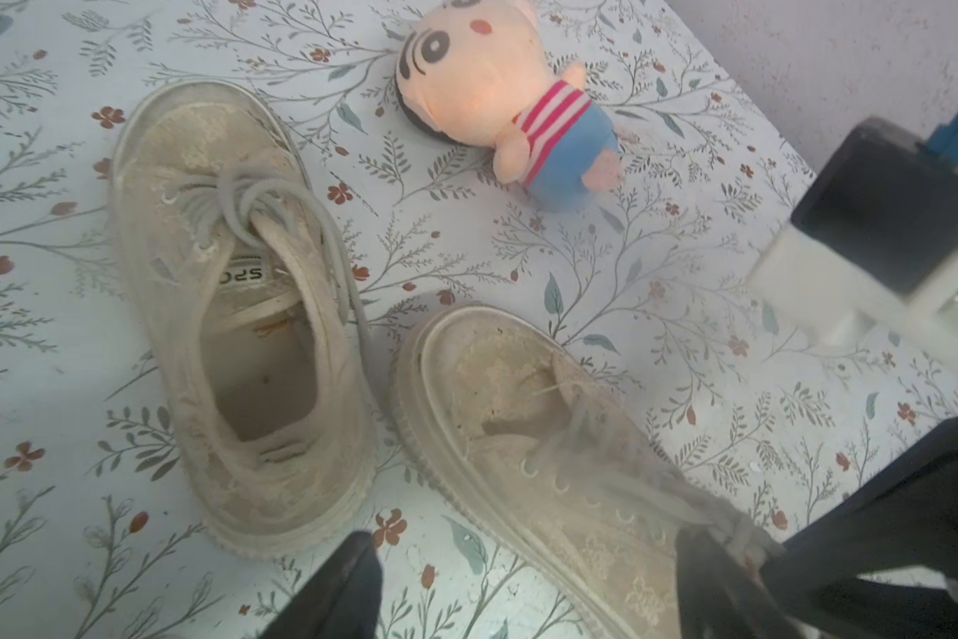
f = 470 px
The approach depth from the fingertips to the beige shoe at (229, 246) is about 118 mm.
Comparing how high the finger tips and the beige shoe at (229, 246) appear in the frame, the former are lower.
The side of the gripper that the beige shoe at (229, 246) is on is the left.
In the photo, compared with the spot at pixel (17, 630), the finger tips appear higher.
